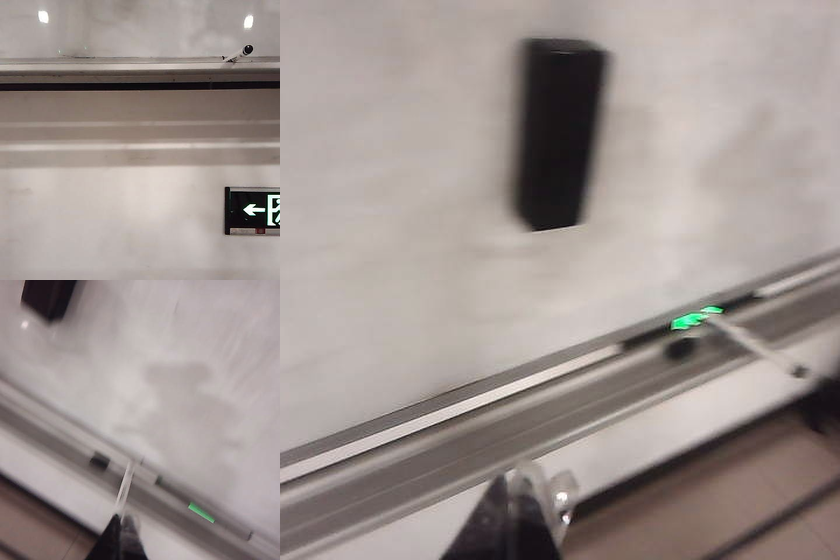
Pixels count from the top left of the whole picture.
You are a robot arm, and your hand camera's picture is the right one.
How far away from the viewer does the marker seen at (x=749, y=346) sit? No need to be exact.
0.56 m.
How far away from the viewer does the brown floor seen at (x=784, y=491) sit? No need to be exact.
1.56 m.
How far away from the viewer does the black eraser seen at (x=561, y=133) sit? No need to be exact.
0.34 m.
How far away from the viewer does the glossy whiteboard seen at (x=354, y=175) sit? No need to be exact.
0.33 m.
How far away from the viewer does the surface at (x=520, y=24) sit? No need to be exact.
0.32 m.
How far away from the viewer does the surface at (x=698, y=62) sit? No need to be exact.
0.39 m.
